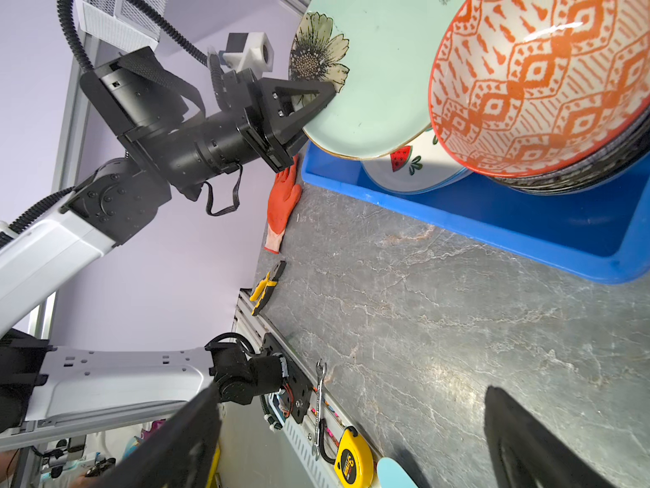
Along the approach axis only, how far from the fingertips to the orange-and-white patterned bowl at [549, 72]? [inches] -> 5.7 inches
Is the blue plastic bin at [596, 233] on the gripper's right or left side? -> right
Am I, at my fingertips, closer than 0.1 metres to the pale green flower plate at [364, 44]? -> no
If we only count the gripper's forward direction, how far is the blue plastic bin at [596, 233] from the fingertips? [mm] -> 133 millimetres
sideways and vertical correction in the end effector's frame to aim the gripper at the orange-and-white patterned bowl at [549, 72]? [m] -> 0.130 metres to the right / 0.097 metres up
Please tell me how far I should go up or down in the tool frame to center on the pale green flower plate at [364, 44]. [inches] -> 5.0 inches up
